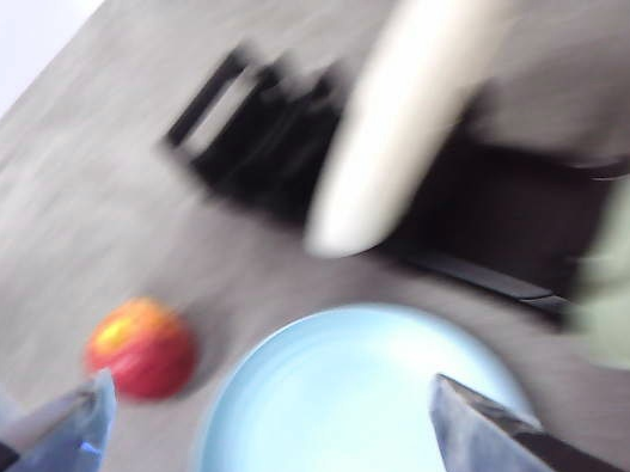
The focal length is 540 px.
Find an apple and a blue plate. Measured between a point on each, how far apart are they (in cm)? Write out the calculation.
Apple: pixel (141, 349), depth ~ 37.4 cm
Blue plate: pixel (347, 429), depth ~ 34.2 cm
Gap in the image plane ~ 14.6 cm
Depth gap = 37.4 - 34.2 = 3.2 cm
Straight-line distance = sqrt(gap in the image plane**2 + depth gap**2) = sqrt(14.6**2 + 3.2**2) = 14.9 cm
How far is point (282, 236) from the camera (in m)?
0.44
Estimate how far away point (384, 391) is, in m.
0.34
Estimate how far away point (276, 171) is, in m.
0.41
